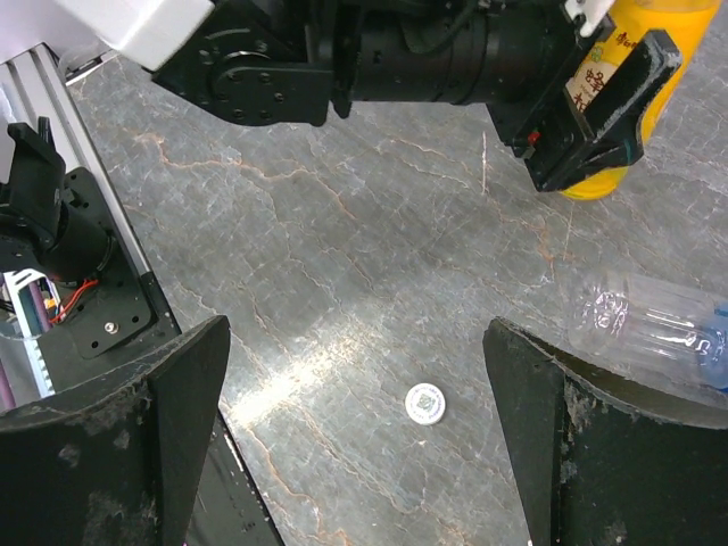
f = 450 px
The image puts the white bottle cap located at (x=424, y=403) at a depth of 333mm.
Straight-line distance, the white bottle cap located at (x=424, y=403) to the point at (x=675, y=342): 197mm.
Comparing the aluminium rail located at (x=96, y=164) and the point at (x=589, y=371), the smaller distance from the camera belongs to the point at (x=589, y=371).
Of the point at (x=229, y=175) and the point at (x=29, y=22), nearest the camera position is the point at (x=229, y=175).
